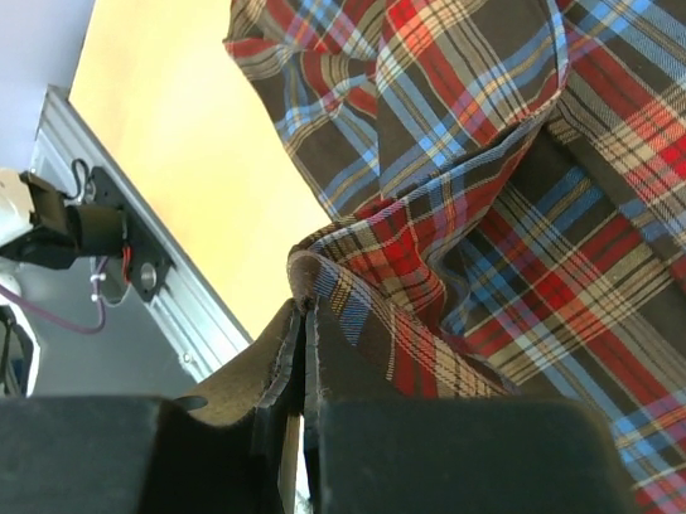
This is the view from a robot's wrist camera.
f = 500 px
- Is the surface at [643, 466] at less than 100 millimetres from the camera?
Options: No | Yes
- No
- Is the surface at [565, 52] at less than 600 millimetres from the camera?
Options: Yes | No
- Yes
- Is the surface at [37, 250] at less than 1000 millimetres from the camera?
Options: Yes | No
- Yes
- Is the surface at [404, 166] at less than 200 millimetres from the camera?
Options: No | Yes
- No
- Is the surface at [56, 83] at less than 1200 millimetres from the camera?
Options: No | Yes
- Yes
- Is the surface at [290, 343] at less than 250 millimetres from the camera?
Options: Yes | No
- Yes
